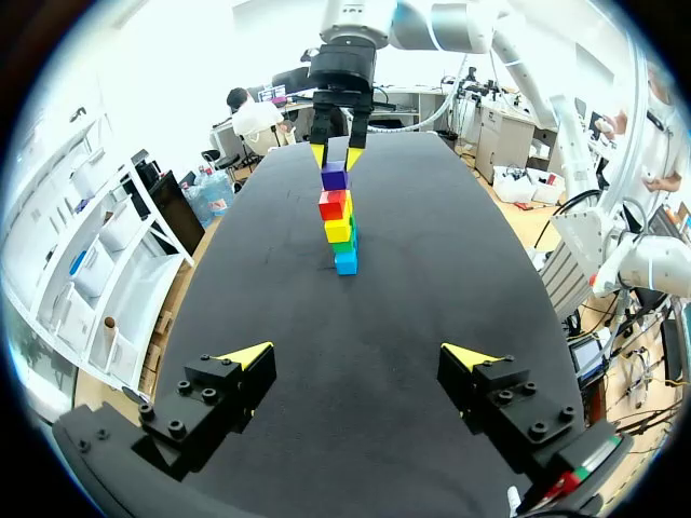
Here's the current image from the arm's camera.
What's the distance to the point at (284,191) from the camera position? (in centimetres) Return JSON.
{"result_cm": 56.7}
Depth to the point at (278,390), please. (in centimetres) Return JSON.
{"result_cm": 25.5}
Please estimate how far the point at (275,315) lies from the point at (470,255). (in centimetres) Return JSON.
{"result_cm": 34.2}
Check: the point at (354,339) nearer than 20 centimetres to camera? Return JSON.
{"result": false}
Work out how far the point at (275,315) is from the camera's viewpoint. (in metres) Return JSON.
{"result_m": 0.331}
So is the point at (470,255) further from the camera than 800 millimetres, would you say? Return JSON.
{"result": false}
